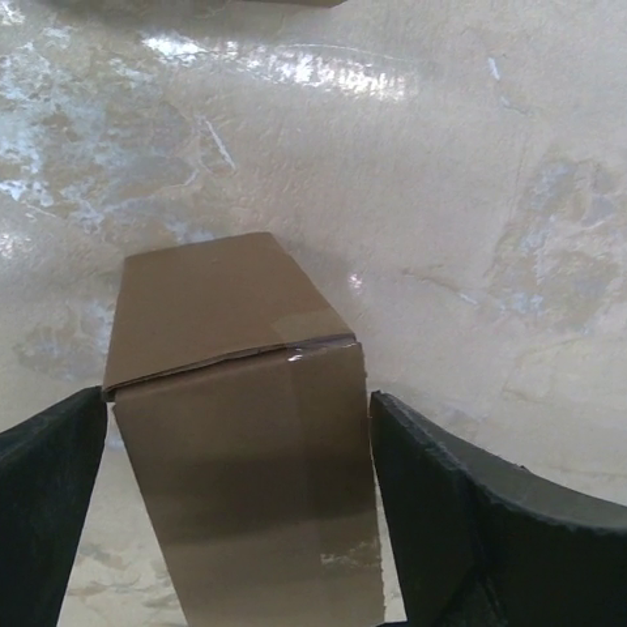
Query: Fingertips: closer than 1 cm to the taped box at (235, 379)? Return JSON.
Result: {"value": false}
